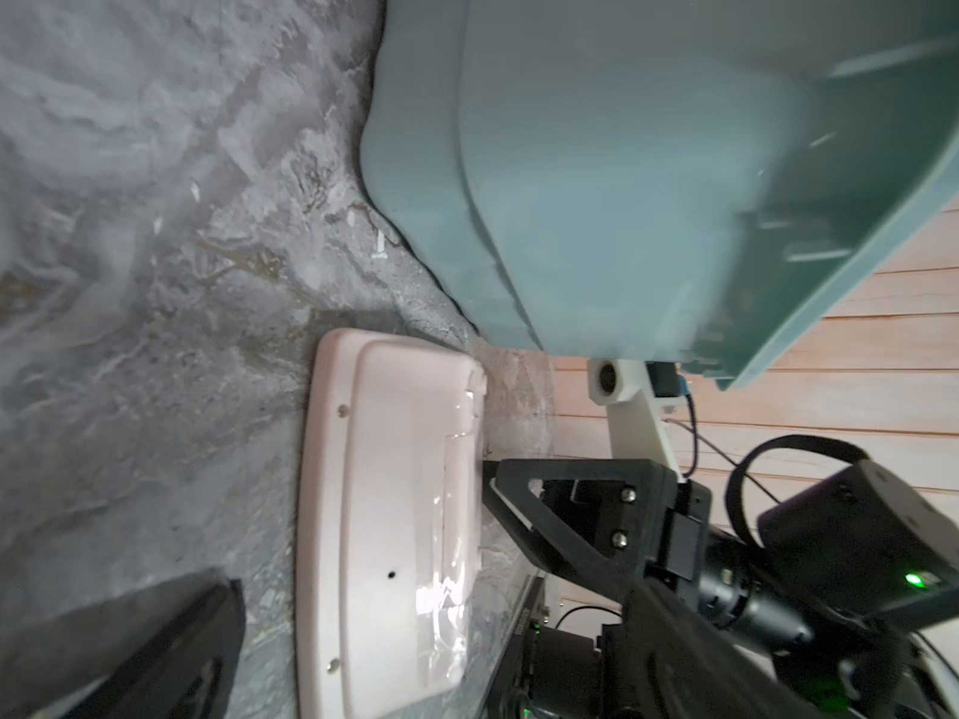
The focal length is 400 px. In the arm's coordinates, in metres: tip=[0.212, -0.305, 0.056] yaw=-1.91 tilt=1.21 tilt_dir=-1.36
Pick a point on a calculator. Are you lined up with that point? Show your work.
Calculator: pixel (391, 497)
Spot straight below the gripper: (298, 565)
Offset right in the image ≈ 0.030 m
Offset up in the image ≈ 0.012 m
Image right, in the arm's axes = (cos(yaw), sin(yaw)) = (cos(-1.91), sin(-1.91)) = (-0.333, -0.943)
Image up, in the arm's axes = (-sin(yaw), cos(yaw)) = (0.943, -0.333)
Move = offset right * image right + offset up * image up = 0.030 * (-0.333, -0.943) + 0.012 * (0.943, -0.333) = (0.001, -0.032) m
Target = tip + move = (0.212, -0.305) + (0.001, -0.032) = (0.213, -0.337) m
Length of the move = sqrt(0.001^2 + (-0.032)^2) = 0.032 m
Lined up (within 0.02 m)? 0.032 >= 0.02, so no
